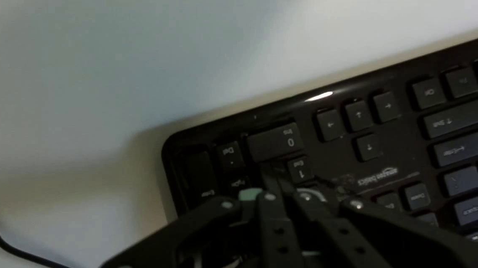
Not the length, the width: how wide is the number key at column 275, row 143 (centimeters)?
around 1.7 cm
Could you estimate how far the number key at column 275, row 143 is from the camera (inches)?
around 7.2 in
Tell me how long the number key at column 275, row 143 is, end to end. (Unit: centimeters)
around 3.2 cm
